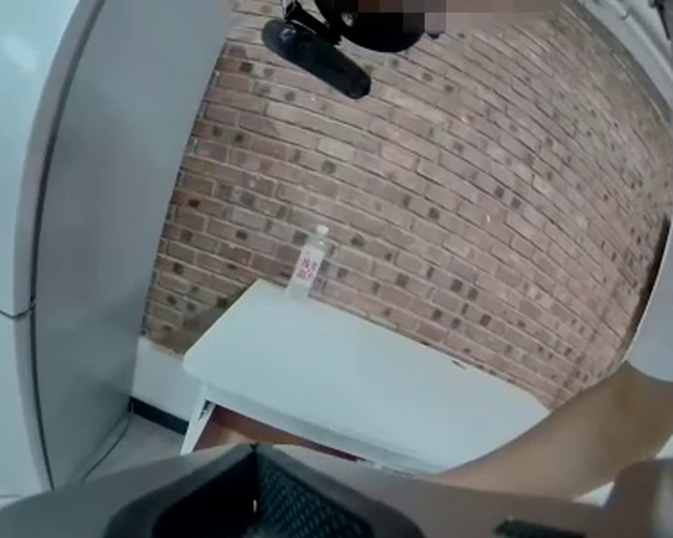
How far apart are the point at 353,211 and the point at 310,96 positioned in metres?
0.38

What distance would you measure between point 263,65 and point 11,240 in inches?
32.99

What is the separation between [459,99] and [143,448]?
1659mm

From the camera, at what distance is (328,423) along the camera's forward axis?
1.036 ft

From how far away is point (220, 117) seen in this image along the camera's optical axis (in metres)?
0.75

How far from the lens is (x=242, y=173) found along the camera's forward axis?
0.79m

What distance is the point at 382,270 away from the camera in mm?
904

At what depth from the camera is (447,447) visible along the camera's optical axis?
0.40 m

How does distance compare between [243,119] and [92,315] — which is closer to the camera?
[92,315]

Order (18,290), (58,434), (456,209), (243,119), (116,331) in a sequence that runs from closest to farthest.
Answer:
(18,290), (58,434), (116,331), (243,119), (456,209)

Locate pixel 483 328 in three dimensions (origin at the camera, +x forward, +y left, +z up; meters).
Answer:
(0.990, -0.546, -0.199)

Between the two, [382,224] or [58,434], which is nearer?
[58,434]

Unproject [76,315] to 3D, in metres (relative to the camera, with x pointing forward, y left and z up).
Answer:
(0.385, 0.532, -0.083)

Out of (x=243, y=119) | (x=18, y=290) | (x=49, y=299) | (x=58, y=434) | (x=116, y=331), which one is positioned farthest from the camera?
(x=243, y=119)

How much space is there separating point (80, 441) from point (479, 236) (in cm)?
143.4

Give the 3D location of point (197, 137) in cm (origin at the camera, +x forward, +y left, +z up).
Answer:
(74.8, 40.8, 43.4)

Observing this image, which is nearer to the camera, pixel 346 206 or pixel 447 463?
pixel 447 463

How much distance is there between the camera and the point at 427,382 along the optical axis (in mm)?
632

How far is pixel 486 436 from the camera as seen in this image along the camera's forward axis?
0.50 m

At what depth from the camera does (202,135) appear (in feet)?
2.46

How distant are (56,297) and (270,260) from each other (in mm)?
608

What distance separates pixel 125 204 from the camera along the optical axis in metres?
0.47

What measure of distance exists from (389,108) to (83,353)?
1.10 meters
